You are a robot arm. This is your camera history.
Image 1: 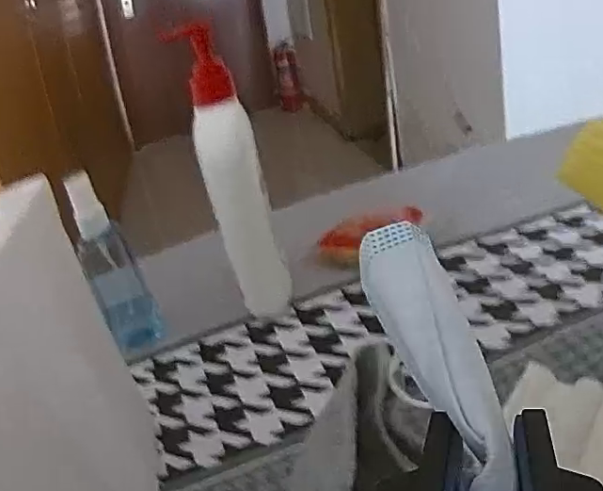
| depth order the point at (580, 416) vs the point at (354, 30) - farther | the point at (354, 30) |
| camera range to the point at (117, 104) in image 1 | 3.55 m |
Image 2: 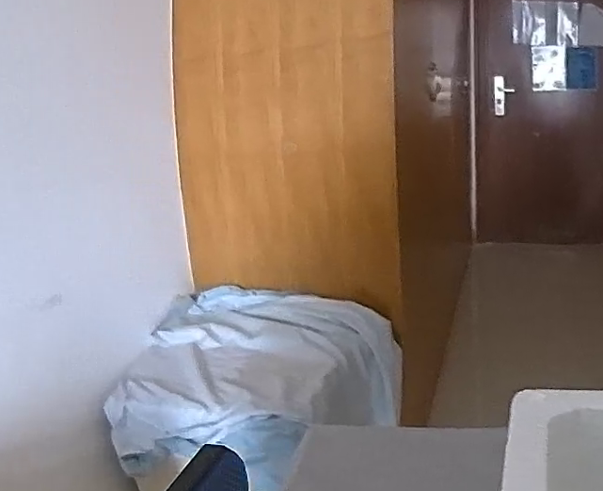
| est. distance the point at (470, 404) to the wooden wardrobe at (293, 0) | 1.40 m |
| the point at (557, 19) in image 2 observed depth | 3.25 m |
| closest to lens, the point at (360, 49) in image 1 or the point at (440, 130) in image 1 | the point at (440, 130) in image 1 |
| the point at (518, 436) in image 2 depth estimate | 0.23 m |
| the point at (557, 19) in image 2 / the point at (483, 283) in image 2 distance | 1.80 m |
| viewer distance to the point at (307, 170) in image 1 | 2.75 m |
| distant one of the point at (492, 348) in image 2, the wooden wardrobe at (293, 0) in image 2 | the point at (492, 348) in image 2 |
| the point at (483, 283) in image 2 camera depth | 3.01 m |
